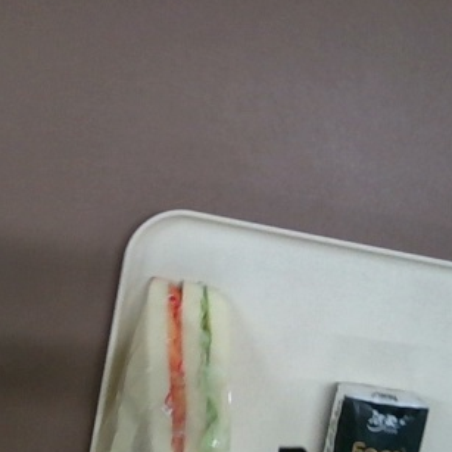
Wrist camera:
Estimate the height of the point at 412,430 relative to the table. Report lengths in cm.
3.2 cm.
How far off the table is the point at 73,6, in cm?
0.0 cm.
